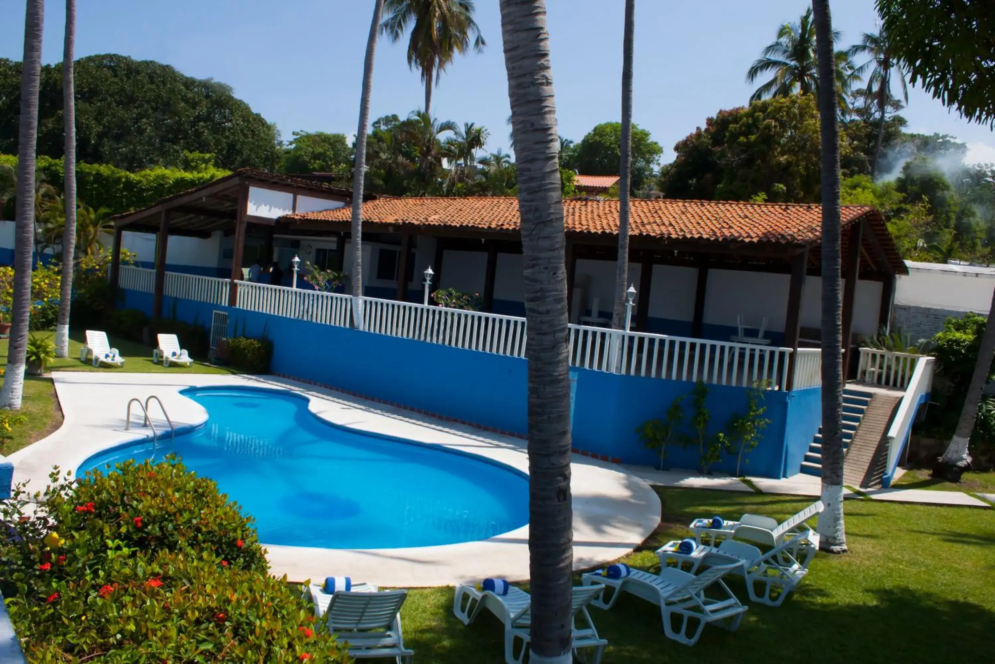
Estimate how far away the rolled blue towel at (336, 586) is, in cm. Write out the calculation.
Edge pixels: (322, 585), (351, 585)
Real span ~ 23.8 cm
Span in pixels = 351 - 322 = 29 px
Focal length ~ 800 px
Depth = focal length * real span / span in pixels = 800 * 23.8 / 29 = 656.6 cm
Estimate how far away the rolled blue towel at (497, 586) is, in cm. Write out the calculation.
Edge pixels: (482, 581), (509, 589)
Real span ~ 23.6 cm
Span in pixels = sqrt((509 - 482)**2 + (589 - 581)**2) = 28 px
Depth = focal length * real span / span in pixels = 800 * 23.6 / 28 = 674.3 cm
